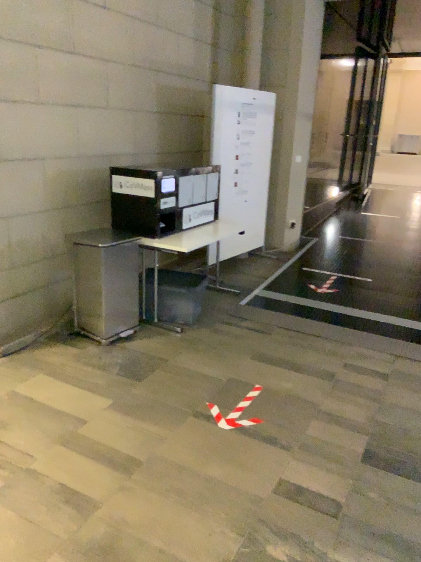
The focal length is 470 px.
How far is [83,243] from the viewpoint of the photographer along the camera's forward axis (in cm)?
336

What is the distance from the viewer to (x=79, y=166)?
3.91 m

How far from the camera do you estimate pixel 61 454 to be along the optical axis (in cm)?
228

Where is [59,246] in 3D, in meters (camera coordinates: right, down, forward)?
(-1.24, -0.24, 3.87)

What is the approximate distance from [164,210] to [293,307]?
4.71 ft

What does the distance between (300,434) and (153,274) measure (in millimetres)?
1929

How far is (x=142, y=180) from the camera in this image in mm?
3662

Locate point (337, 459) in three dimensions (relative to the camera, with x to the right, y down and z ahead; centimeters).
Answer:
(64, 92, 234)

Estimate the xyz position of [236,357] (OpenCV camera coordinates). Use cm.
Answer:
(19, 59, 333)

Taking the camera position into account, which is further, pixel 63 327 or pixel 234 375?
pixel 63 327

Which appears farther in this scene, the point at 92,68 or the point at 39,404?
the point at 92,68

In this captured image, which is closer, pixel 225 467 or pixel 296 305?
pixel 225 467

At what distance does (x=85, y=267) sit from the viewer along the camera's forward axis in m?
3.40

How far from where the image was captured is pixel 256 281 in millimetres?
4723

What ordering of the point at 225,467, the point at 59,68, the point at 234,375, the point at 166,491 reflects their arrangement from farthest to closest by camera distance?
1. the point at 59,68
2. the point at 234,375
3. the point at 225,467
4. the point at 166,491

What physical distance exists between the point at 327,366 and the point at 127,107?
9.60 feet

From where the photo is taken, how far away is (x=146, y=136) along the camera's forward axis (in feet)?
15.5

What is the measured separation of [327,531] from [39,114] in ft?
10.5

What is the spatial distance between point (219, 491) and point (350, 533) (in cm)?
57

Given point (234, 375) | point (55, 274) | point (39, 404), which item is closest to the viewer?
point (39, 404)

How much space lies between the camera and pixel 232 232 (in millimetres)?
4938

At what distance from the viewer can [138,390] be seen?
2857mm

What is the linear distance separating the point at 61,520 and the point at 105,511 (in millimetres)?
175
